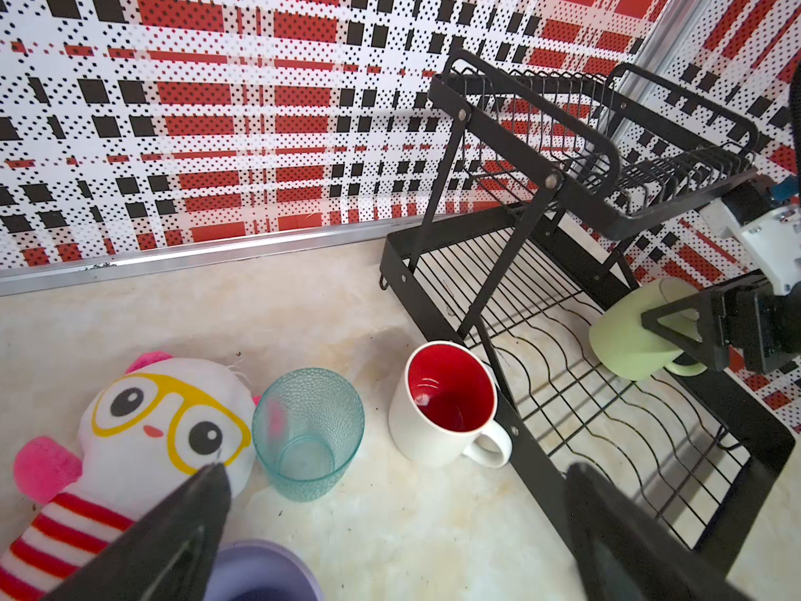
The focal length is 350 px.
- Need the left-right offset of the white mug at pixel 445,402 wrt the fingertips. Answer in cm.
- 5.5 centimeters right
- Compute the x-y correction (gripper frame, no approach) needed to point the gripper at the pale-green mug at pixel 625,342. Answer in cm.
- 26.5 centimeters right, then 15.0 centimeters down
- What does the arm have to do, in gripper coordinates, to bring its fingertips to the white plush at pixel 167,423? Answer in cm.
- 15.4 centimeters left, then 10.0 centimeters down, then 11.2 centimeters forward
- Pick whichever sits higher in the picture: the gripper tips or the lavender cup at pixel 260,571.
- the gripper tips
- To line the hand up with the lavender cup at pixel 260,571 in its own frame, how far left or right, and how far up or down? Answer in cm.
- 7.4 centimeters left, then 13.7 centimeters down
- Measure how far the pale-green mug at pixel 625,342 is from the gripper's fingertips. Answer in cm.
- around 40.6 centimeters
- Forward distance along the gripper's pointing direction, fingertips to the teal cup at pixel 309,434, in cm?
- around 17.2 centimeters
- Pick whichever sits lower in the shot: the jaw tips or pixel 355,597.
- pixel 355,597
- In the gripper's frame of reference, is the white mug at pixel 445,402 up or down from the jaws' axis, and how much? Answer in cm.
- 18.6 centimeters down
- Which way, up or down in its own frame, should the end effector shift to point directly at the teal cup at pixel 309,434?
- down
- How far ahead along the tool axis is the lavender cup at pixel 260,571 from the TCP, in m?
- around 0.046 meters
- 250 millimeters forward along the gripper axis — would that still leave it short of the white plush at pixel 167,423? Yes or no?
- no
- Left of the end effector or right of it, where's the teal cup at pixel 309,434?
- left
